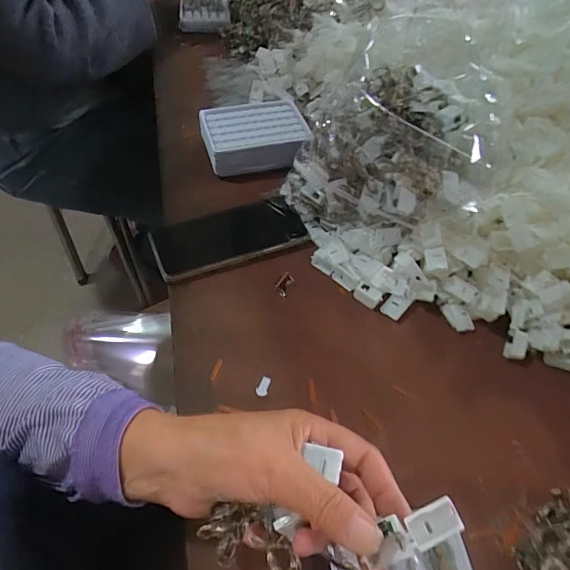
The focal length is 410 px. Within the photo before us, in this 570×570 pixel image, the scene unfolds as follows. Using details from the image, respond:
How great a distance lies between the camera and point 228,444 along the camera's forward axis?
9.31 inches

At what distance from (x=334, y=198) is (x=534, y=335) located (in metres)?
0.243

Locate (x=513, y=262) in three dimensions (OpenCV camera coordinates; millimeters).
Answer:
(235, -23, 426)

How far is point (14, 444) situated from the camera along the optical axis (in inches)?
10.55

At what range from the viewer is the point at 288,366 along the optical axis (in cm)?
38.0

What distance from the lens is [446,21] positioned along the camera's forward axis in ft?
2.344

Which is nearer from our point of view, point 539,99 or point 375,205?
point 375,205

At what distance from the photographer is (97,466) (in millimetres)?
251

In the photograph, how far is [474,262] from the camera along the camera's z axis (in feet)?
1.348

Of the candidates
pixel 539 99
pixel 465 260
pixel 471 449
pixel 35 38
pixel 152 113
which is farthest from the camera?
pixel 152 113

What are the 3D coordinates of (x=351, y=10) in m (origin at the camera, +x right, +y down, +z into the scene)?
(0.119, -0.490, 0.741)

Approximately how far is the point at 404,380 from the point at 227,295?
0.634 feet

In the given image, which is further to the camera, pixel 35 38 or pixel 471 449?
pixel 35 38

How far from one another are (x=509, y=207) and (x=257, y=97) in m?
0.440

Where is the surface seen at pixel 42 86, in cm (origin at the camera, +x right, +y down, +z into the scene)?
(-38.5, -31.5, 65.8)

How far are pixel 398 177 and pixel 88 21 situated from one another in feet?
1.850

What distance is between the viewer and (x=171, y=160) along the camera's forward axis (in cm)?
56.4

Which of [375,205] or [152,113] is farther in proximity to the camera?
[152,113]

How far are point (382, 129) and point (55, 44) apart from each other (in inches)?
20.57

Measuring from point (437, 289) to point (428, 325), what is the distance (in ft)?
0.128

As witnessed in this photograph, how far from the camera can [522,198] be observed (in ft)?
1.371

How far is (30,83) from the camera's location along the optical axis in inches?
25.16

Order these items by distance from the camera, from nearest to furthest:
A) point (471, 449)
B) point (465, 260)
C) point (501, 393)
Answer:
point (471, 449) < point (501, 393) < point (465, 260)
